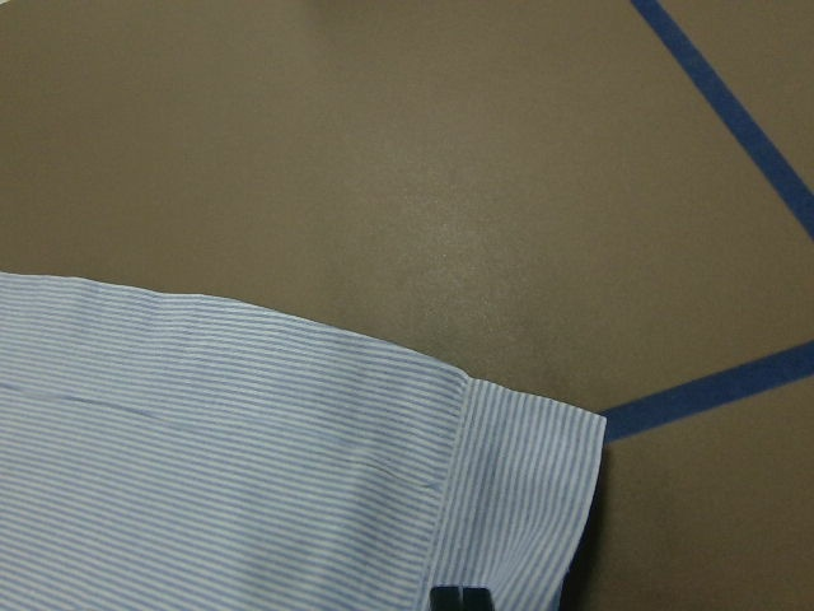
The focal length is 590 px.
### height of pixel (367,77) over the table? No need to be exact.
About 0 inches.

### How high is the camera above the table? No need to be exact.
About 8 inches.

